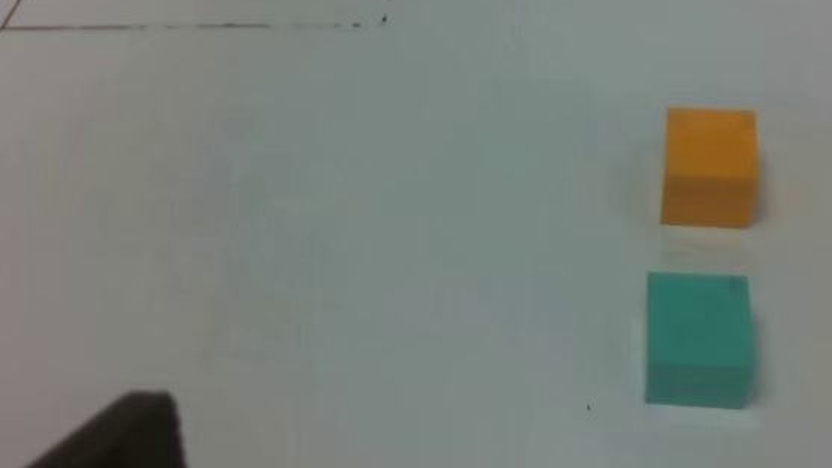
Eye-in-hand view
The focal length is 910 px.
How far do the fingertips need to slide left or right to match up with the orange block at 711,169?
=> right by 109 mm
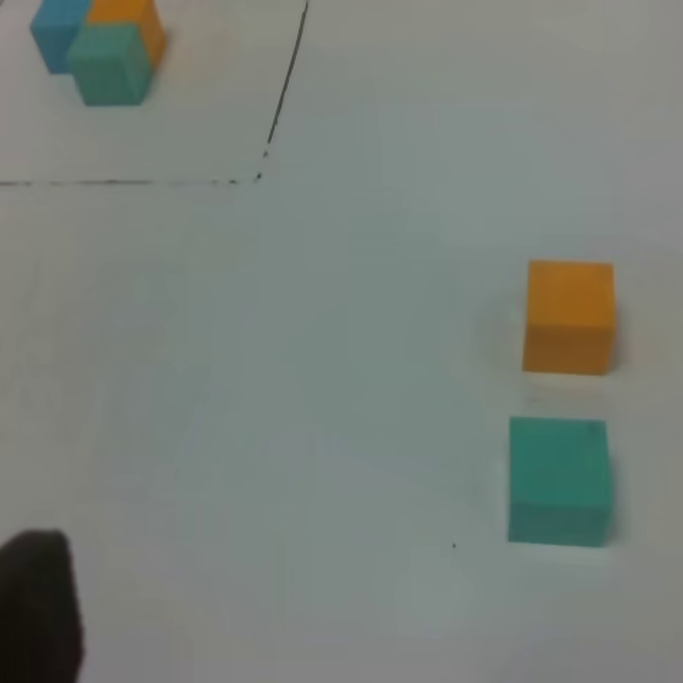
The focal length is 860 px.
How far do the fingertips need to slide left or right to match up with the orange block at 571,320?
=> right by 109 mm
